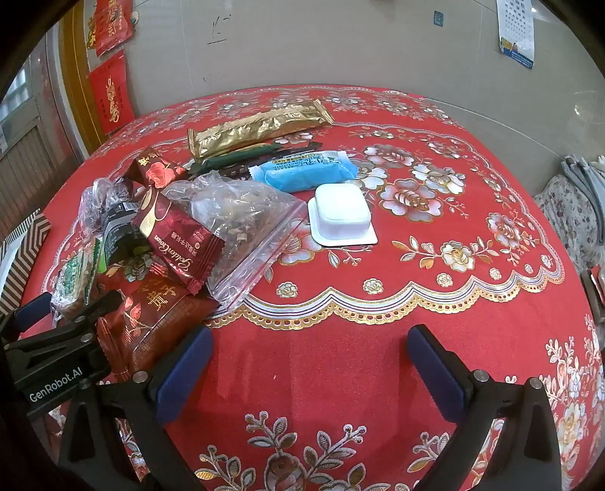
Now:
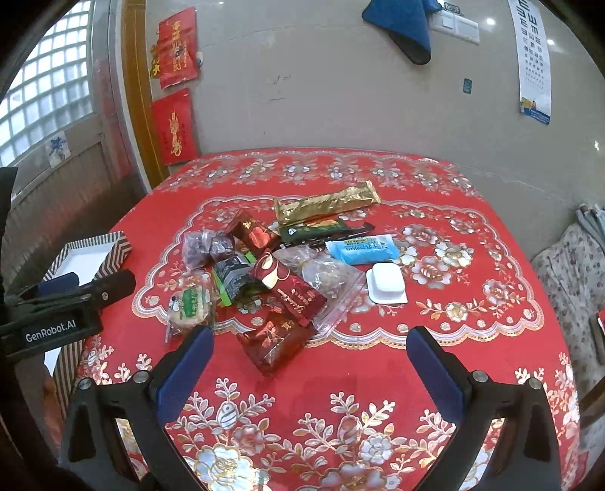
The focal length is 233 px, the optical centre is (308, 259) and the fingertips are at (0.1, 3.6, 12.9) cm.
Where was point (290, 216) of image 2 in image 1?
[207, 146]
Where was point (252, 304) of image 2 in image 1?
[142, 267]
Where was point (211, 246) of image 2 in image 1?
[104, 199]
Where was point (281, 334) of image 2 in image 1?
[145, 319]
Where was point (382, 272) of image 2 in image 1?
[330, 195]
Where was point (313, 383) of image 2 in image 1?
[215, 395]
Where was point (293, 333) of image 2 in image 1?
[177, 310]
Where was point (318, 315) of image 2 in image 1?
[214, 272]
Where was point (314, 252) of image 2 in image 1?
[228, 180]
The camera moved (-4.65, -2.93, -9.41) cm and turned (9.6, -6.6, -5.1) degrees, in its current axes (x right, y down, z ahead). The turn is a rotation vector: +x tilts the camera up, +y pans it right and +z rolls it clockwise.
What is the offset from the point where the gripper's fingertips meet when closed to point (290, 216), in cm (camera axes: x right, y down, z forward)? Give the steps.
Match in image 1: (207, 146)
Lens distortion: too large to triangulate
Estimated depth: about 33.9 cm
Right of the camera = (x - centre x) * depth / focal length = (290 - 308) * 33.9 / 233 = -2.6 cm
Down from the camera = (y - centre y) * depth / focal length = (216 - 259) * 33.9 / 233 = -6.3 cm
From the fingertips = (right, down, depth) - fingertips = (-2.6, -6.3, 33.9) - (0.1, 3.6, 12.9) = (-2.7, -9.9, 21.0) cm
Would closing now pinch that exact spot? no
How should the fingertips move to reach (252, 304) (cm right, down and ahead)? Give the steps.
Match in image 1: (142, 267)
Lens distortion: too large to triangulate
Estimated depth: about 24.5 cm
Right of the camera: about -6.0 cm
Down from the camera: about 4.9 cm
From the fingertips = (right, down, depth) - fingertips = (-6.0, 4.9, 24.5) - (0.1, 3.6, 12.9) = (-6.1, 1.3, 11.6) cm
Would closing now pinch that exact spot? no
